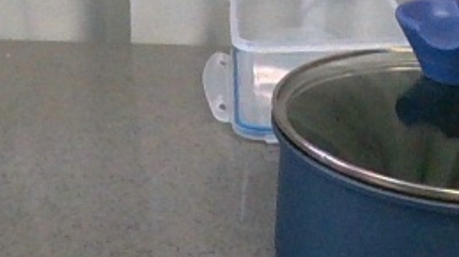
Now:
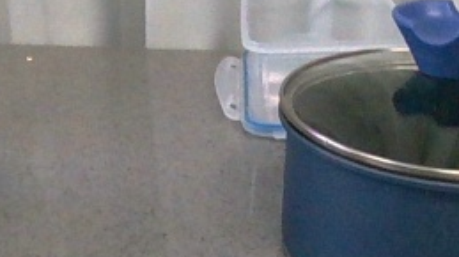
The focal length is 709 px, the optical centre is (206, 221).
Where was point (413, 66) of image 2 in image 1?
[416, 68]
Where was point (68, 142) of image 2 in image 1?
[47, 147]
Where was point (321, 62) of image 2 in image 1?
[317, 64]
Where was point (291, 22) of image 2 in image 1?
[283, 16]
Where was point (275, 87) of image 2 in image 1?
[267, 88]
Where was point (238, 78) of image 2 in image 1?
[227, 77]
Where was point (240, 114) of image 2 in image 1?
[229, 115]
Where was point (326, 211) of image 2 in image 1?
[324, 231]
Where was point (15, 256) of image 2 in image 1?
out of view
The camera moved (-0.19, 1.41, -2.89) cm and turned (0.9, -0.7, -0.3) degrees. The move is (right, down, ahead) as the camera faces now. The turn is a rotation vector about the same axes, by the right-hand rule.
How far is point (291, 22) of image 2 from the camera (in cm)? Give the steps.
Same point in image 1: (283, 16)
Lens distortion: small
With the camera's turn undone = (283, 16) rotated by (-0.9, 0.7, 0.3) degrees = (292, 28)
Parallax in y = 28 - 22 = 6 px, too small to triangulate
Depth ~ 69.0 cm
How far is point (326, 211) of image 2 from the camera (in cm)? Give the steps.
Same point in image 1: (324, 231)
Lens distortion: small
With the camera's turn undone = (324, 231) rotated by (-0.9, 0.7, 0.3) degrees = (333, 243)
Parallax in y = 243 - 211 = 32 px
Pixels from centre = 243 - 221 = 22 px
Depth = (focal length * move down - pixels from centre * move ahead) / parallax = (709 * 1.41 - 22 * (-2.89)) / 32 = (999.69 - (-63.58)) / 32 = 1063.27 / 32 = 33.2 cm
